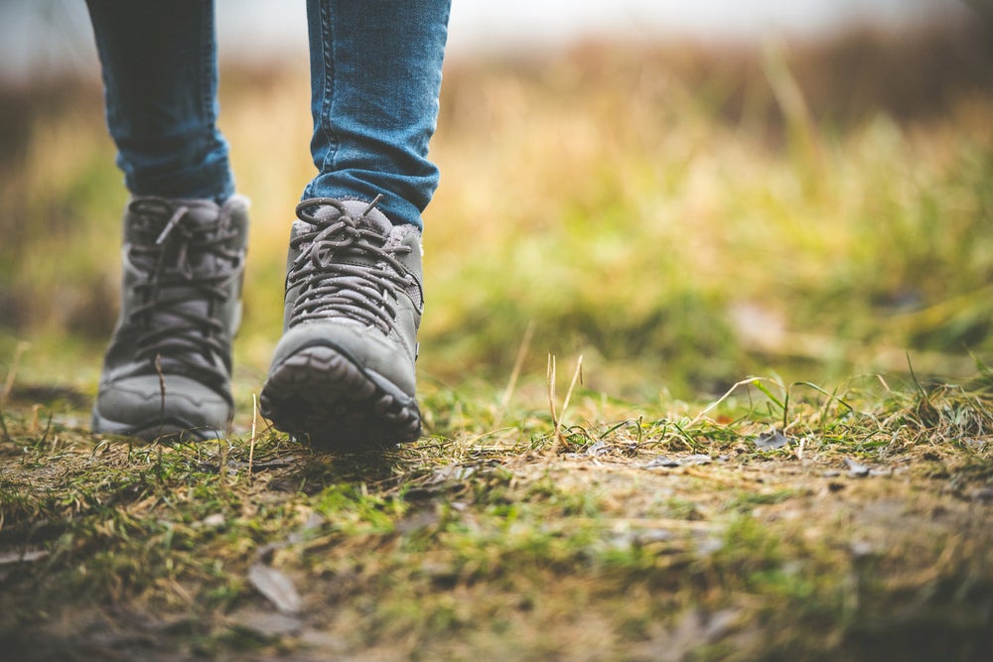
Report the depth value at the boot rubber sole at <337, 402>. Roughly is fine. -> Measured from the camera, the boot rubber sole at <337, 402> is 22 inches away.
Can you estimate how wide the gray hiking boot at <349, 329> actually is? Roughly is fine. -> Measured across, the gray hiking boot at <349, 329> comes to 4 inches.
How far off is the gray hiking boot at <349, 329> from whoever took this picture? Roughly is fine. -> The range from the camera to the gray hiking boot at <349, 329> is 22 inches.
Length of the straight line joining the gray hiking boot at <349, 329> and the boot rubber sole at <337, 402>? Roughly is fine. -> A straight line from the gray hiking boot at <349, 329> to the boot rubber sole at <337, 402> would be 2 inches long.
